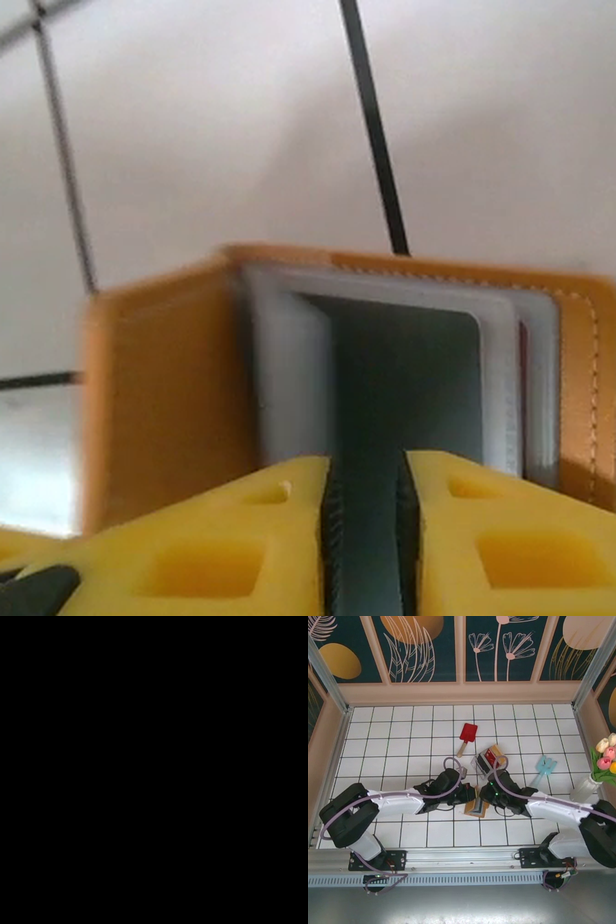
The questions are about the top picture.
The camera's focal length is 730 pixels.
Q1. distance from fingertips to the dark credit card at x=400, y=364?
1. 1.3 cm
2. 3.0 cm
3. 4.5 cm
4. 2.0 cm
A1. 3

